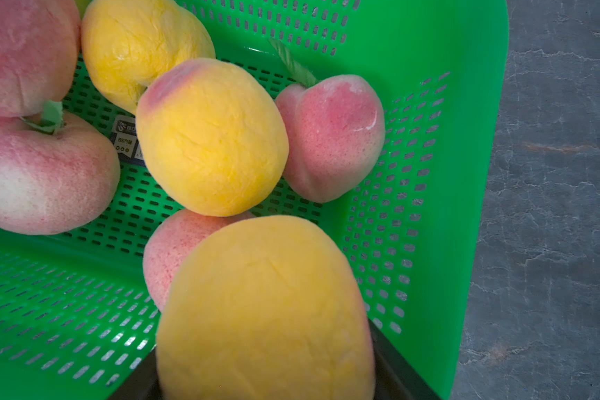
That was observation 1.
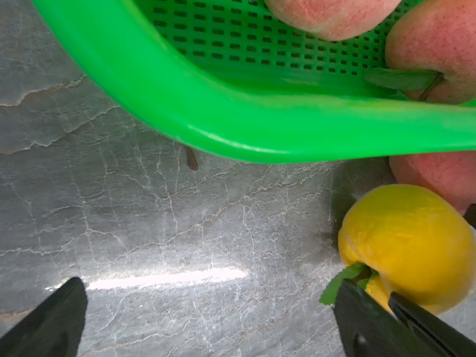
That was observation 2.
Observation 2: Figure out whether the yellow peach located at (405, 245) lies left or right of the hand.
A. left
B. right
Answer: B.
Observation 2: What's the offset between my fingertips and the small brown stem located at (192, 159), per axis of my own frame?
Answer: Left: 8 mm / up: 8 mm / forward: 75 mm
